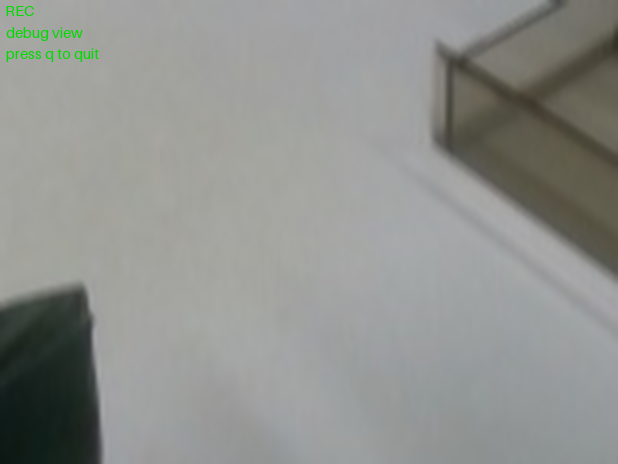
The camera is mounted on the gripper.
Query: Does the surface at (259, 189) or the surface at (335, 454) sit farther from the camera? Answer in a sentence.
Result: Out of the surface at (259, 189) and the surface at (335, 454), the one further from the camera is the surface at (259, 189).
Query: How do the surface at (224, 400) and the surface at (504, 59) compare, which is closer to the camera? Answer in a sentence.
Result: Checking the surface at (224, 400) against the surface at (504, 59), the one with less depth is the surface at (224, 400).
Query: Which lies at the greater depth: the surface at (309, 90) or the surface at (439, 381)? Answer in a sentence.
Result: Of the surface at (309, 90) and the surface at (439, 381), the more remote from the camera is the surface at (309, 90).
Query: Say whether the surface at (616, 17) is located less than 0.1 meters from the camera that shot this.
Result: no
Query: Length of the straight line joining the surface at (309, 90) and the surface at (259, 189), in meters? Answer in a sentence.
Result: A straight line from the surface at (309, 90) to the surface at (259, 189) would be 0.042 meters long.
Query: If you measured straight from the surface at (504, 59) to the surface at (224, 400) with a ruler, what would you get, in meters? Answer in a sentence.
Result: The straight-line distance between the surface at (504, 59) and the surface at (224, 400) is 0.110 meters.
